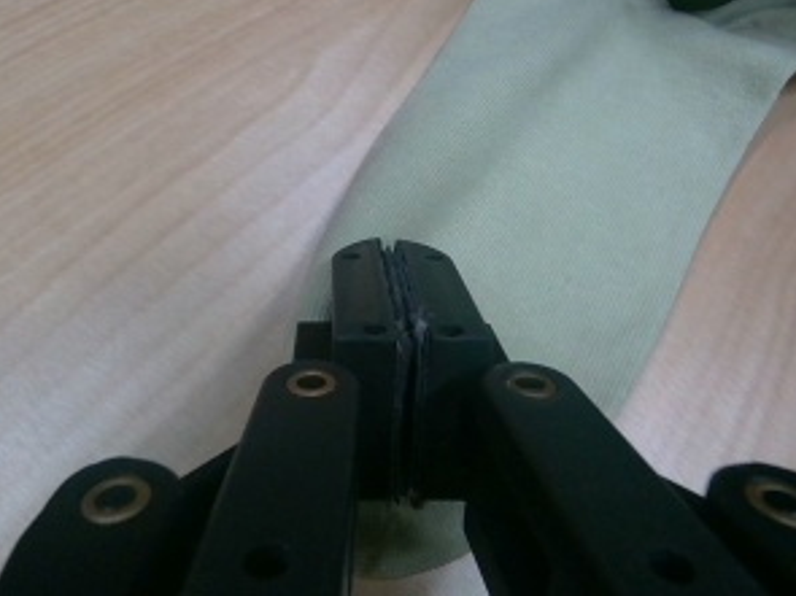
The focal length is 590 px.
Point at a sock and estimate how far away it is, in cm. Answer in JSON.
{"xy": [570, 152], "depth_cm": 12.1}
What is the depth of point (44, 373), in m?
0.105
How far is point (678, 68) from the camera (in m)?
0.144
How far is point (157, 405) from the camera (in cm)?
10.4
